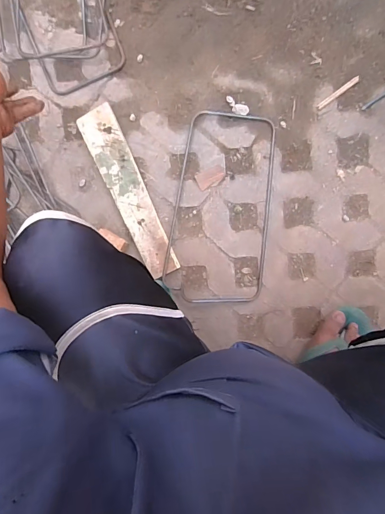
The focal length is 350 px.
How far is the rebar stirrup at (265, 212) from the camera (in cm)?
68.9
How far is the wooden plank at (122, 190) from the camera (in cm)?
69.9
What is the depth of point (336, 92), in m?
0.656
